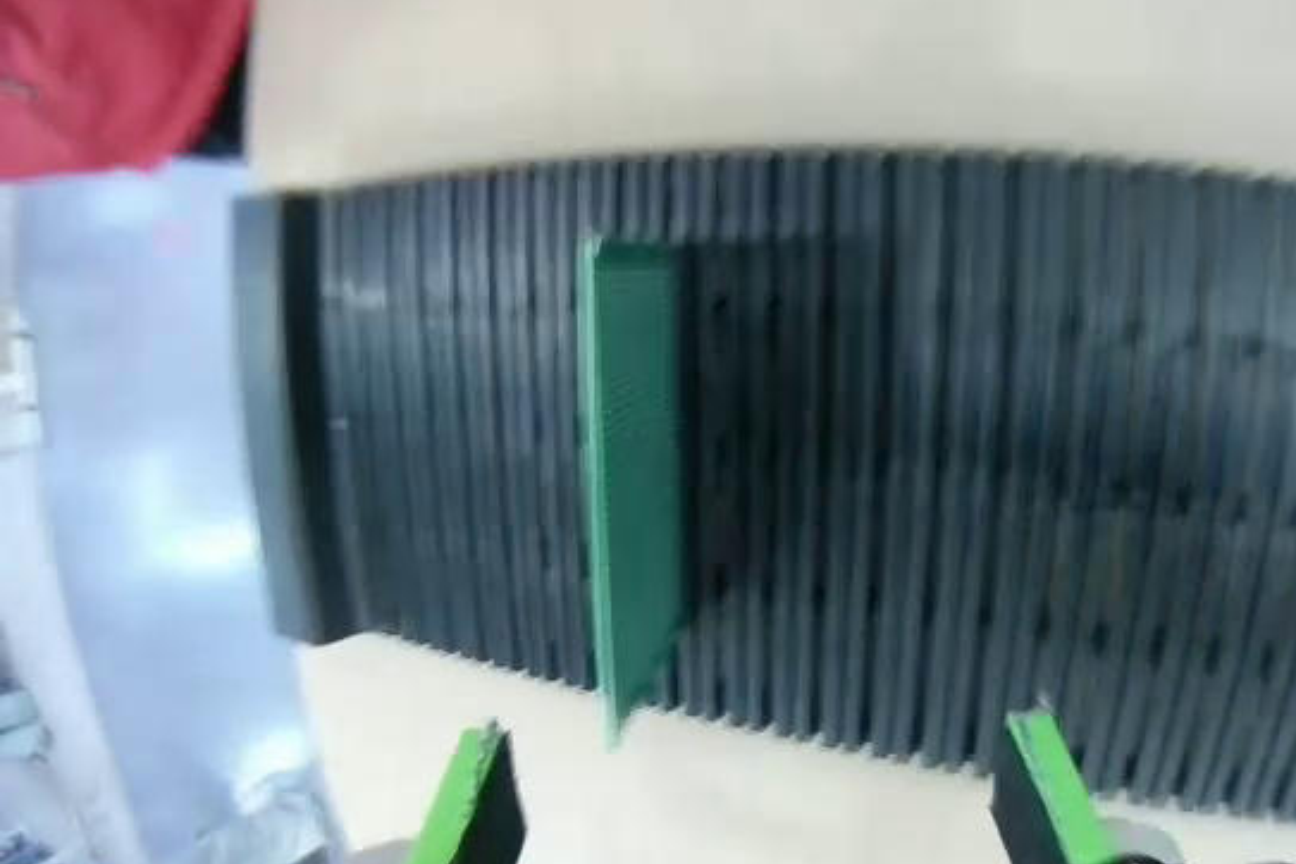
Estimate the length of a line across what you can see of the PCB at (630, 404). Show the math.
Physical span ≈ 11.9 cm
Opposite edges: (627, 241), (637, 704)
Apparent span = sqrt((637 - 627)^2 + (704 - 241)^2) = 463 px
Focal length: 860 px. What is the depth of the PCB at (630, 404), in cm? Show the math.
Depth = focal length * physical span / apparent span = 860 * 11.9 / 463 = 22.1 cm
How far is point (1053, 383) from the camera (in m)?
0.210
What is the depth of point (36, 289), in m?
1.817
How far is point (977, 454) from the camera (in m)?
0.222
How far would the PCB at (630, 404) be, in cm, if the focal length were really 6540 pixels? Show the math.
Depth = focal length * physical span / apparent span = 6540 * 11.9 / 463 = 168.1 cm
